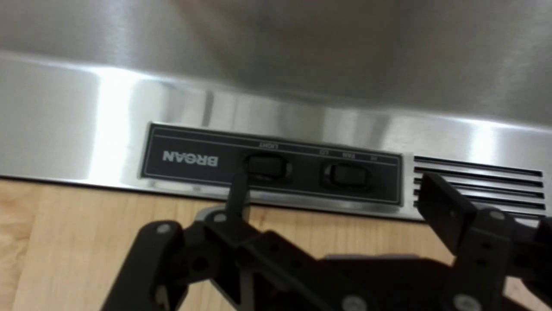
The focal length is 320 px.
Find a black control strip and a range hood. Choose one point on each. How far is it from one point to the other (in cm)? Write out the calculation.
Black control strip: pixel (194, 156), depth ≈ 17.3 cm
Range hood: pixel (411, 79), depth ≈ 16.9 cm
Gap in the image plane ≈ 12.4 cm
Depth gap = 17.3 − 16.9 = 0.4 cm
Total distance = √(gap in the image plane² + depth gap²) = √(12.4² + 0.4²) = 12.4 cm
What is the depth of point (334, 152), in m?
0.182
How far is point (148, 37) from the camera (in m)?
0.156
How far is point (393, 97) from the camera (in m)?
0.181
